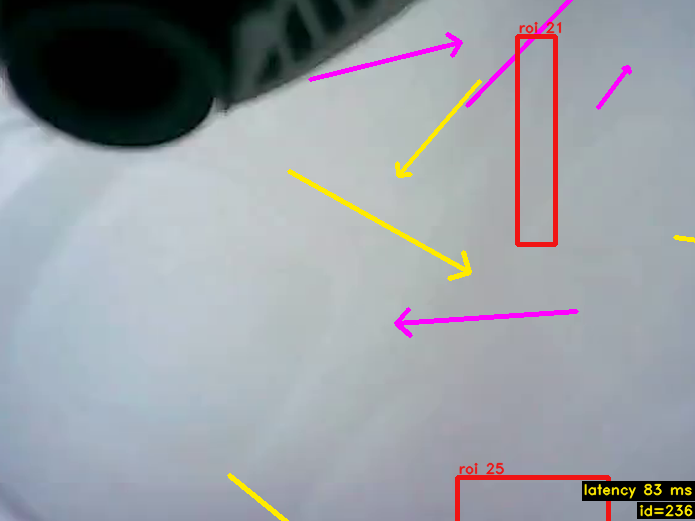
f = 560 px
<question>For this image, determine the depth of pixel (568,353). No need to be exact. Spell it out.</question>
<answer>Two hundred fifty-four millimetres.</answer>
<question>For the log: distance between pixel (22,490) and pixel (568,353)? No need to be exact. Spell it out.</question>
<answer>Two hundred fifty-eight millimetres.</answer>
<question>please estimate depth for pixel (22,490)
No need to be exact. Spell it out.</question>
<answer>Two hundred sixty-one millimetres.</answer>
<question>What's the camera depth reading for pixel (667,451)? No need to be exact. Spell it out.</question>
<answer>Two hundred fifty-six millimetres.</answer>
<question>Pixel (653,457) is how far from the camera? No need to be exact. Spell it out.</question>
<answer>Two hundred fifty-six millimetres.</answer>
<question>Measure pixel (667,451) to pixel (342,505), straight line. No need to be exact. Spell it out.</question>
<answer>One hundred fifty-six millimetres.</answer>
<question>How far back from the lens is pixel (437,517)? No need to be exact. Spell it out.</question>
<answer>Two hundred sixty millimetres.</answer>
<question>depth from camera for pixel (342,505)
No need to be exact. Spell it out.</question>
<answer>Two hundred sixty millimetres.</answer>
